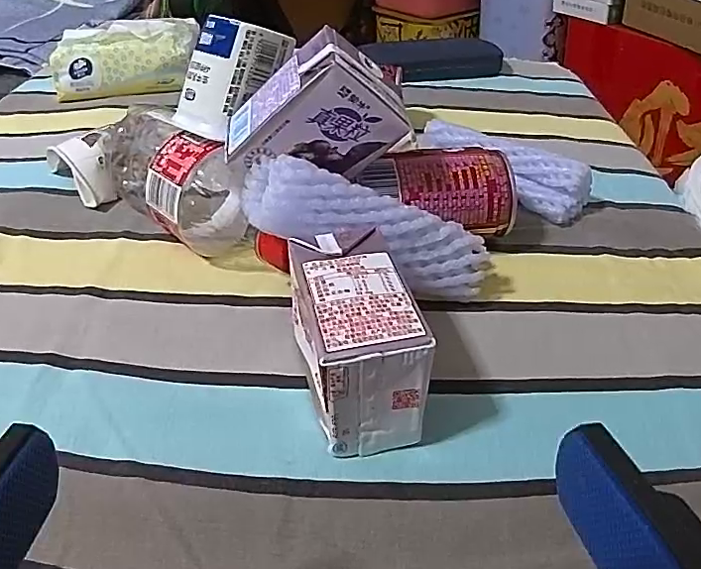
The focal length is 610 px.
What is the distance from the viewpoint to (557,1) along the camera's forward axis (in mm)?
998

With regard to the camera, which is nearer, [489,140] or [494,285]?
[494,285]

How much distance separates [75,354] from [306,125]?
142 millimetres

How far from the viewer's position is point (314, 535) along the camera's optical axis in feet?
0.608

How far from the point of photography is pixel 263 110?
255 millimetres

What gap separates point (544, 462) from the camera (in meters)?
0.209

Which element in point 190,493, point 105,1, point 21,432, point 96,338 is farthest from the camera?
point 105,1

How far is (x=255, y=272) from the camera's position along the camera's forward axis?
0.987 ft

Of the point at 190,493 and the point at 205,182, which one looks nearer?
the point at 190,493

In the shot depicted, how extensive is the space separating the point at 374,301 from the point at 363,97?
0.094 meters

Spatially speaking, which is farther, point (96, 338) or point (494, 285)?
point (494, 285)

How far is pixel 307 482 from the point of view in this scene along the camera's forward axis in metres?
0.203

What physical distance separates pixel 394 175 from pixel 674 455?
0.179 metres

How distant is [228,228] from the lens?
295mm

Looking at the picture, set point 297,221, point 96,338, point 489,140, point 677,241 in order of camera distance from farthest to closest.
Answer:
1. point 489,140
2. point 677,241
3. point 96,338
4. point 297,221

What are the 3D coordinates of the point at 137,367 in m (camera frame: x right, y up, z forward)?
(-0.089, -0.036, 0.243)

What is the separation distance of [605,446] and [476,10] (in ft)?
4.141

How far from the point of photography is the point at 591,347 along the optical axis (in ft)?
0.850

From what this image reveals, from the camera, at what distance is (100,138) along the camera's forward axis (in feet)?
1.151

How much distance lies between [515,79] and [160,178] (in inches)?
15.61

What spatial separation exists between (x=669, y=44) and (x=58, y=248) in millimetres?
986

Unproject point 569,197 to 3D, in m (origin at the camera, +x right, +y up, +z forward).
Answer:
(0.128, 0.049, 0.336)

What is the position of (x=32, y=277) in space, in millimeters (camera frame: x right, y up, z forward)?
(-167, 2, 290)
